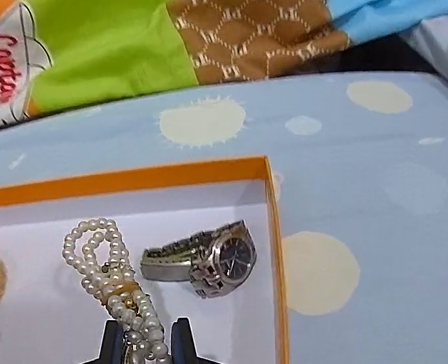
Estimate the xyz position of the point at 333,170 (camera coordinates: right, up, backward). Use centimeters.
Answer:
(6.5, 0.8, -23.0)

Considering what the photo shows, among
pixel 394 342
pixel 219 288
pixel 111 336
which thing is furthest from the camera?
pixel 219 288

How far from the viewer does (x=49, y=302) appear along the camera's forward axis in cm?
18.0

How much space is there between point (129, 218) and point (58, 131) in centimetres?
13.8

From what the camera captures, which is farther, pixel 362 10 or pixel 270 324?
pixel 362 10

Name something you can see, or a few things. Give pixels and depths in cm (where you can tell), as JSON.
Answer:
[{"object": "pearl strand", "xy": [109, 267]}, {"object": "spotted blue cloth", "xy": [435, 254], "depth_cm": 17.6}, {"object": "silver watch", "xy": [206, 257], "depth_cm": 17.1}]

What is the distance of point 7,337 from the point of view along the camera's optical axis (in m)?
0.165

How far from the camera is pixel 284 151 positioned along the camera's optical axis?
9.77 inches

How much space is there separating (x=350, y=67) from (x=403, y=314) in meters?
0.257

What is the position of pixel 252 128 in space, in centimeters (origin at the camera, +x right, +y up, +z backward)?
(2.0, 3.7, -27.0)

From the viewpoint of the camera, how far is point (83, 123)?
30.8 centimetres

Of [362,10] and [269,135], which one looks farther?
[362,10]

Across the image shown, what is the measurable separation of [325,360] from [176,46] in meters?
0.276

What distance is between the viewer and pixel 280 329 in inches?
5.45

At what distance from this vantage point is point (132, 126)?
0.956 ft

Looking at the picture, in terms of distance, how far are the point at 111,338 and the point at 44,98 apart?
0.299 m

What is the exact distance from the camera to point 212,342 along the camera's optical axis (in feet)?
0.517

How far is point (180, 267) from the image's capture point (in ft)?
0.585
